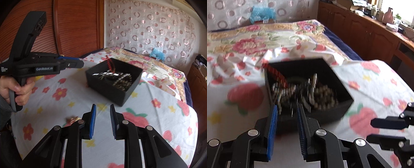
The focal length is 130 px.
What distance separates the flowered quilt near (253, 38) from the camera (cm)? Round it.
100 cm
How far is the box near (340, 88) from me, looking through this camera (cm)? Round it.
23 cm
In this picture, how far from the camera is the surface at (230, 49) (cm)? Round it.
82 cm
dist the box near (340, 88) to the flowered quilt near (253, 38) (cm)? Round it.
102 cm
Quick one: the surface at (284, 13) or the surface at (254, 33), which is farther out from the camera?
The surface at (284, 13)
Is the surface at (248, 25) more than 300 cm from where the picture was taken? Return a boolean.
False
